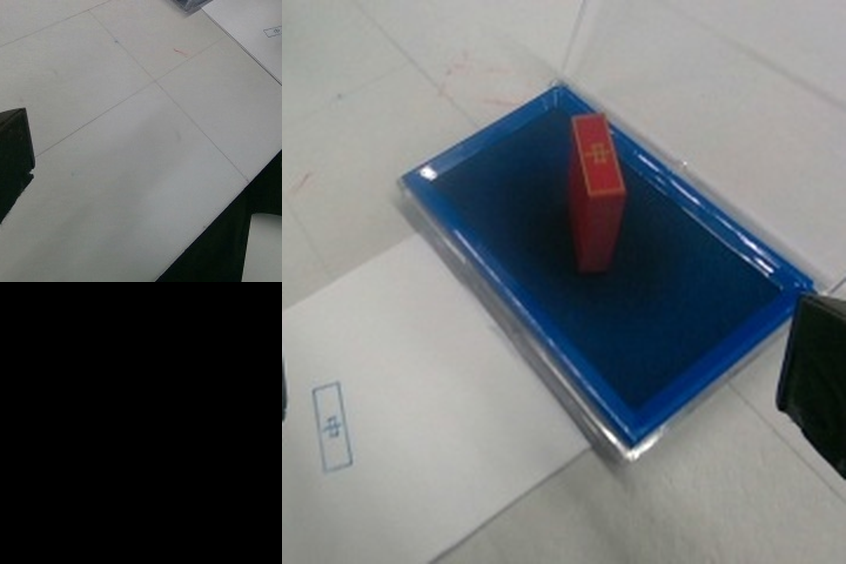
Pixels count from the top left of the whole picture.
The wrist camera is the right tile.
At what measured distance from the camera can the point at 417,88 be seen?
0.247m

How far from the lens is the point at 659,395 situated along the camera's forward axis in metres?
0.161

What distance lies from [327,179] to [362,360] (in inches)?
3.62

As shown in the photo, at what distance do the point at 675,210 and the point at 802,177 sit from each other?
0.215ft

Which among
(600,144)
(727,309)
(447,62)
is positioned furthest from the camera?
(447,62)

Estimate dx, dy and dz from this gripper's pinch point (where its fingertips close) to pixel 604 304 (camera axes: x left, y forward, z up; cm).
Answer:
(-2.2, 6.2, -0.1)

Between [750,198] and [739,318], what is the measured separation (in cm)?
6.6

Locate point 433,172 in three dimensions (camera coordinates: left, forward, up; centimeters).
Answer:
(5.2, 19.9, 4.4)

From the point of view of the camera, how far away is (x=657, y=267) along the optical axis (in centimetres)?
18.3

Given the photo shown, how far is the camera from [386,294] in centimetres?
19.0

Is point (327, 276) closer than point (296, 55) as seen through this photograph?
Yes

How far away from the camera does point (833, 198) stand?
8.64 inches

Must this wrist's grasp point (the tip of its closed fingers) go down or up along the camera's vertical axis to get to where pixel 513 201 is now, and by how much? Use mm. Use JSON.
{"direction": "up", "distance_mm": 37}

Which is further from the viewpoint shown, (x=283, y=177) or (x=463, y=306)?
(x=283, y=177)

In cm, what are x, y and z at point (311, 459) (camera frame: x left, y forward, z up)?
(8.4, 15.9, -5.9)

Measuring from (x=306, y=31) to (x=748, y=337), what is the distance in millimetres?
275

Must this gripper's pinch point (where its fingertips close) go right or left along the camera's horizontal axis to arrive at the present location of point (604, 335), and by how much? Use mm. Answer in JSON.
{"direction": "right", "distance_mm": 22}

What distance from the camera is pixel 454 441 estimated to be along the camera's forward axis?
0.165 meters

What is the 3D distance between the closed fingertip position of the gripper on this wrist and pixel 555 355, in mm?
56

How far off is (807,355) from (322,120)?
0.232m

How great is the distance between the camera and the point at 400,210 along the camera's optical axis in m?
0.211

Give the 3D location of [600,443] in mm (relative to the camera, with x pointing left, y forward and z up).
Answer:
(-11, 165, -51)

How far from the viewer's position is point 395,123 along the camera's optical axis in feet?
0.772

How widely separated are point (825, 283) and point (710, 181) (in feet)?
0.190

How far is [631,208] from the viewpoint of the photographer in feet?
0.637

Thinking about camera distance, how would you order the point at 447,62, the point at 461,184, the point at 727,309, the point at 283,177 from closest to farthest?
the point at 727,309
the point at 461,184
the point at 283,177
the point at 447,62

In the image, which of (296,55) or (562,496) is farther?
(296,55)
